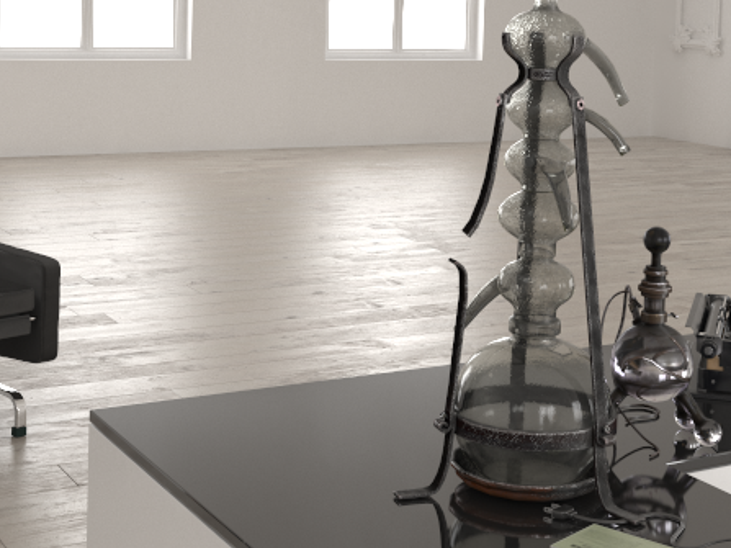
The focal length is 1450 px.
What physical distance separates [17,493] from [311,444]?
2597 millimetres

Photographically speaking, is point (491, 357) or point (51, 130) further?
point (51, 130)

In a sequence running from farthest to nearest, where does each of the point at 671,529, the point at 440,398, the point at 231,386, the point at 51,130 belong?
the point at 51,130 → the point at 231,386 → the point at 440,398 → the point at 671,529

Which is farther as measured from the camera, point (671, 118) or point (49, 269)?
point (671, 118)

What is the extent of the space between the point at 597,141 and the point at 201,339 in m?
9.26

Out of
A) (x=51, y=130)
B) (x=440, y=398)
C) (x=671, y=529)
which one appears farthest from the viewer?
(x=51, y=130)

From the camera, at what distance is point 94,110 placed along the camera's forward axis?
1266 cm

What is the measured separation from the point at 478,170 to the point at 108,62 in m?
3.37

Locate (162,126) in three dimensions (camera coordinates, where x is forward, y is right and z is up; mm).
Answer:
(12988, -1814, 1319)

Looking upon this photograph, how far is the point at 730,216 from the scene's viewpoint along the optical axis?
33.1 ft

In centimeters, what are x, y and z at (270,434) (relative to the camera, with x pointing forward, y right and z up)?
(213, -13, -23)

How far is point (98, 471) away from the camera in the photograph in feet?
7.24

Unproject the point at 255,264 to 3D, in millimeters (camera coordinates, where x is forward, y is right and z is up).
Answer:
(8009, -596, 61)

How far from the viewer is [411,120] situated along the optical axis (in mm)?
14194

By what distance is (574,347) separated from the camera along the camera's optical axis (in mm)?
1903

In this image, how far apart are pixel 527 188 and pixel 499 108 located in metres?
0.11

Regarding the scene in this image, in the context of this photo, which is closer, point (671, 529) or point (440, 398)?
point (671, 529)

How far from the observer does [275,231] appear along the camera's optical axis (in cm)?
905

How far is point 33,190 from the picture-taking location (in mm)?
10499

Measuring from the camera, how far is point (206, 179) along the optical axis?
11.3 m

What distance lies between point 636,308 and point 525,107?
0.46 metres

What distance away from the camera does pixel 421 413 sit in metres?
2.25

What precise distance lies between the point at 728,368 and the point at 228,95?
11171 mm
